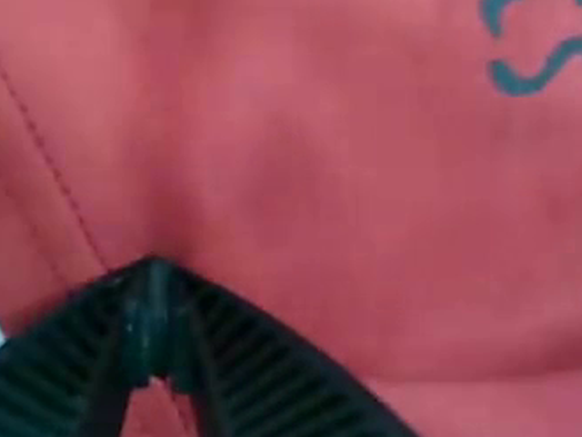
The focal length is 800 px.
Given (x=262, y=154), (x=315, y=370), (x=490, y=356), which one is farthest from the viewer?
(x=490, y=356)

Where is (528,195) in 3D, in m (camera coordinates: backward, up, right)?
(-0.139, 0.004, 0.039)

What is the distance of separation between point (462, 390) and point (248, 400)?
6.5 centimetres

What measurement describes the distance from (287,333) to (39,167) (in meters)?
0.042

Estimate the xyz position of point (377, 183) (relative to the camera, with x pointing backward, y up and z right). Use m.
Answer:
(-0.130, 0.006, 0.014)

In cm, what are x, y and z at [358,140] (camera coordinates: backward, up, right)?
(-12.7, 1.2, 1.1)

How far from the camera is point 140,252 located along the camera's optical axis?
0.123 m

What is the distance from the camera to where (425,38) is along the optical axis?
12.3 centimetres

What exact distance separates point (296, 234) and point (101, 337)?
0.121ft

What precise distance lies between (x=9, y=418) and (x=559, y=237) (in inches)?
3.75

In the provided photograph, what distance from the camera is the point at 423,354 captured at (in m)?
0.145

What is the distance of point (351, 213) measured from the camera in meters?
0.131

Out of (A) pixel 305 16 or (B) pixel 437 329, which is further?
(B) pixel 437 329

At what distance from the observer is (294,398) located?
0.098 m

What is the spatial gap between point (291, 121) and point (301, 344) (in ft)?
0.114

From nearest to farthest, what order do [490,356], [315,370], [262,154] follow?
[315,370]
[262,154]
[490,356]

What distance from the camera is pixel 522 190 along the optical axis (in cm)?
13.8

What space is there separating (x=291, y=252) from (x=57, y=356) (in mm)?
44

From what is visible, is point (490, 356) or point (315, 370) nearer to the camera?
point (315, 370)

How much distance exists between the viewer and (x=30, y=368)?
100 millimetres

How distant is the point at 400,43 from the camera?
0.402ft

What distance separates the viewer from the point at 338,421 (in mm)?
95

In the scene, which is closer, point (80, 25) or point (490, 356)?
point (80, 25)
